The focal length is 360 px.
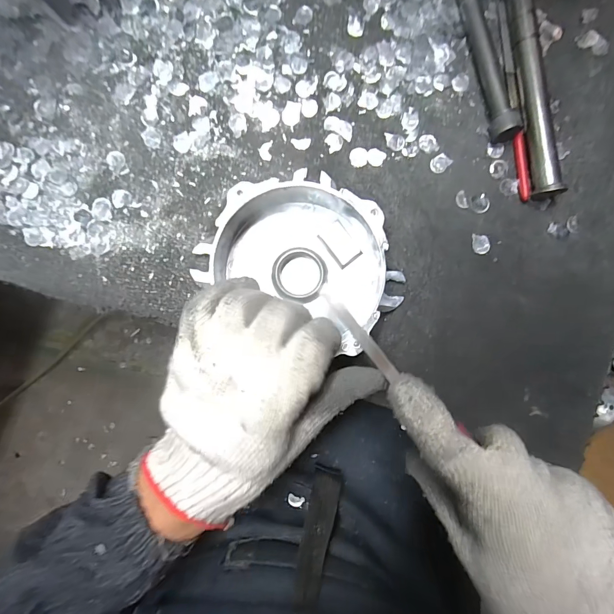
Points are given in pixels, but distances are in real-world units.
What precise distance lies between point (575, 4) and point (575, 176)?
0.501 ft

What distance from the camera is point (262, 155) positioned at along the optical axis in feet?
1.019

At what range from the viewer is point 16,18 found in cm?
32.0

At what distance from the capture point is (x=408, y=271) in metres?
0.301

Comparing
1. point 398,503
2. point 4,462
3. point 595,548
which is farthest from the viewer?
point 4,462

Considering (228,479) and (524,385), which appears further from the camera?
(524,385)

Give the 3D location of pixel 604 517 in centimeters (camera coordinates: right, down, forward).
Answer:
(17.1, 12.0, 19.2)

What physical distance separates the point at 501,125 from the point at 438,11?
0.117 m

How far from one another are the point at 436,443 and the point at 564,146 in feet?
0.928

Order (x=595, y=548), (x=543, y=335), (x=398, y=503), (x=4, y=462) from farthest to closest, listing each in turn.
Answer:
(x=4, y=462)
(x=398, y=503)
(x=543, y=335)
(x=595, y=548)

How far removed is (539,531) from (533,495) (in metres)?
0.018

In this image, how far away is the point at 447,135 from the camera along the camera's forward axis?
30.8 centimetres

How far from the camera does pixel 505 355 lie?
0.964 ft

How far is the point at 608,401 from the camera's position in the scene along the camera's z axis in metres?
0.920

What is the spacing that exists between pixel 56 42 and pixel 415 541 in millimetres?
529

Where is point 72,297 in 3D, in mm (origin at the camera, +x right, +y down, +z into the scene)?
(-187, -7, 305)

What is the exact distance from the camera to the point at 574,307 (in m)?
0.293

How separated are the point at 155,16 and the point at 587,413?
1.621 ft

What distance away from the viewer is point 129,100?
0.316 meters

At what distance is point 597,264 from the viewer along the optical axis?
29.6cm

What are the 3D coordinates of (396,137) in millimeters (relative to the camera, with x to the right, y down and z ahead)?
(77, -144, 309)

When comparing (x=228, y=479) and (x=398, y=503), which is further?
(x=398, y=503)
